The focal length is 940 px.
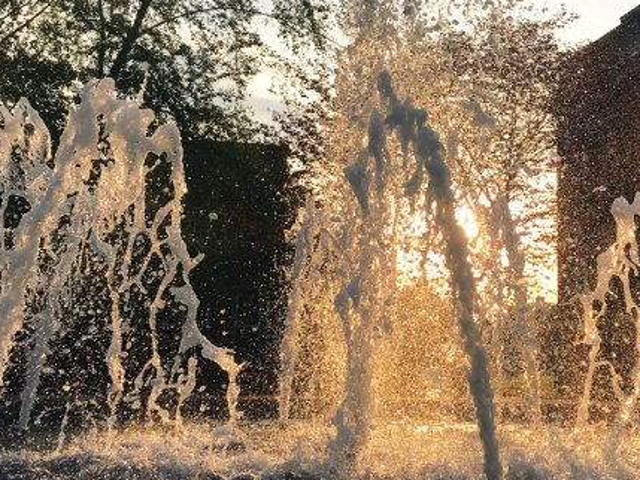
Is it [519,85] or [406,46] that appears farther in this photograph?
[519,85]

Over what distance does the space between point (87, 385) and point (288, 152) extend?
7.54m

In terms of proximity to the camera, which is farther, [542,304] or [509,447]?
[542,304]

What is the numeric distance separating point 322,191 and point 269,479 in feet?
44.2

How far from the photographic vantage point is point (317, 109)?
82.8 feet

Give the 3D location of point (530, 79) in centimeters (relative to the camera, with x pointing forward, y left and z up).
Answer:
(2496, -563, 431)

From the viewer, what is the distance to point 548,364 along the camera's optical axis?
23.5 m

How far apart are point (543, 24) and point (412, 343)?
44.2 feet

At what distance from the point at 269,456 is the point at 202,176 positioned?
508 inches

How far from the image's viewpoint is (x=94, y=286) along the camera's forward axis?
63.2 ft

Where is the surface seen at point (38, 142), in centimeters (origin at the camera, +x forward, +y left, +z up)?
(1356, 382, 133)

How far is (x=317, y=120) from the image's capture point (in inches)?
996

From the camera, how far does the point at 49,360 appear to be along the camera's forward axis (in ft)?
69.5

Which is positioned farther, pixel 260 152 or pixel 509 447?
pixel 260 152

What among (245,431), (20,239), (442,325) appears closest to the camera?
(20,239)

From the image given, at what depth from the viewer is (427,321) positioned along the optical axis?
14025 millimetres

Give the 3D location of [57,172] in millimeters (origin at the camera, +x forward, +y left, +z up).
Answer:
(7202, 1895, 490)

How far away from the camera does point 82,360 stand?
72.1 ft

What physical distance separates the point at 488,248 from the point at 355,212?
156 cm

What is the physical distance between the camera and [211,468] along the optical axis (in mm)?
7968

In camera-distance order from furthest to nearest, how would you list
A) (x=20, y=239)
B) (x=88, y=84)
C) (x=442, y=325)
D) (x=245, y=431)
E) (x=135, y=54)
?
(x=135, y=54)
(x=442, y=325)
(x=245, y=431)
(x=88, y=84)
(x=20, y=239)

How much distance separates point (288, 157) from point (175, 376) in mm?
6308

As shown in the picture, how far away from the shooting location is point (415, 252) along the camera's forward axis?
29.8 feet
